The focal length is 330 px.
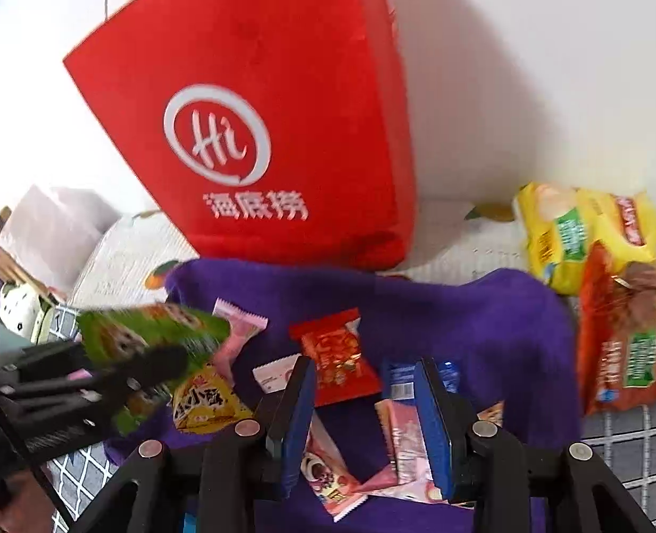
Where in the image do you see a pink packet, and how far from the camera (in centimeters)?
(405,448), 15.1 centimeters

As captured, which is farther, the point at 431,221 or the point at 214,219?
the point at 431,221

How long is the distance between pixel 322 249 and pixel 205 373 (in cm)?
13.5

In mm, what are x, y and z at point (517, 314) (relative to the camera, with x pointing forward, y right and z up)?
(197, 131, -33)

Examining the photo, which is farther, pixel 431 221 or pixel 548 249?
pixel 431 221

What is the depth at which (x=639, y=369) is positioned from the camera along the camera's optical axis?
0.450 ft

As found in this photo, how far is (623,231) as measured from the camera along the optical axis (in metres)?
0.19

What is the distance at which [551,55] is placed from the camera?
0.18 metres

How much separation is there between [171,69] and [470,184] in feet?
0.96

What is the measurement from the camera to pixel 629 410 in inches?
5.78

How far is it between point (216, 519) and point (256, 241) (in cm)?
25.3

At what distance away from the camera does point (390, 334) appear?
0.24 meters

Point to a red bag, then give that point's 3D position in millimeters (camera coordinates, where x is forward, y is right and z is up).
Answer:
(272,97), at (164, -33, 94)

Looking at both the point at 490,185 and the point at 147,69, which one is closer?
the point at 147,69

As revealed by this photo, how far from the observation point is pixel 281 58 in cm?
14.3

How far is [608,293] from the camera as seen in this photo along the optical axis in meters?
0.16

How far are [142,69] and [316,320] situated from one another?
223 mm

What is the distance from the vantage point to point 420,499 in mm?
137

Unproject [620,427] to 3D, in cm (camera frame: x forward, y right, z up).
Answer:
(14.3, 20.9, -11.6)
